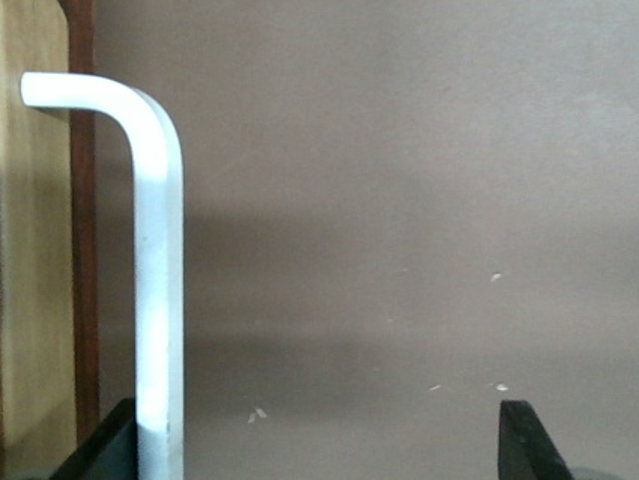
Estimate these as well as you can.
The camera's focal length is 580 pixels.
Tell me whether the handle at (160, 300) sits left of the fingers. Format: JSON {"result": true}
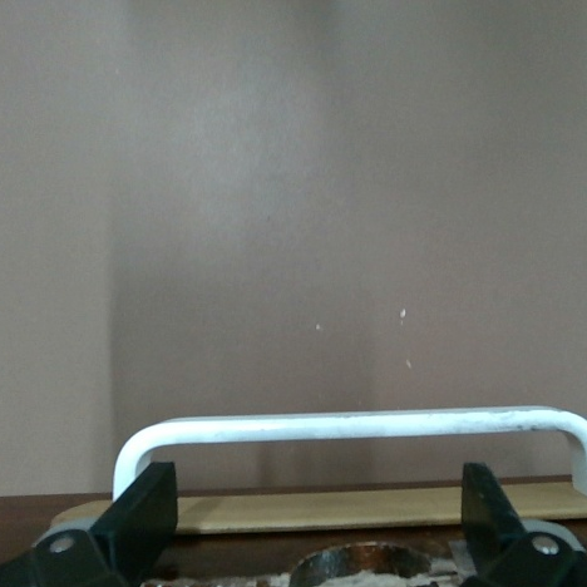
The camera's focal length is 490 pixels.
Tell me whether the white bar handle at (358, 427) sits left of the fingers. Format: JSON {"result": false}
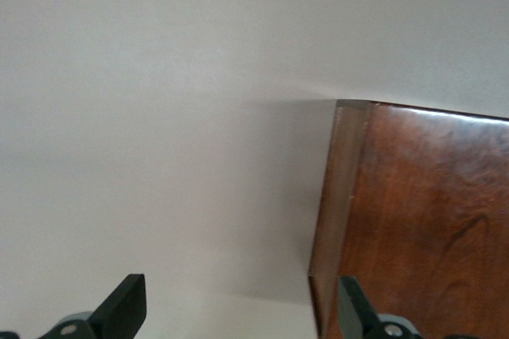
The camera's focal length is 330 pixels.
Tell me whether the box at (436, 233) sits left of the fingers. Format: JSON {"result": false}
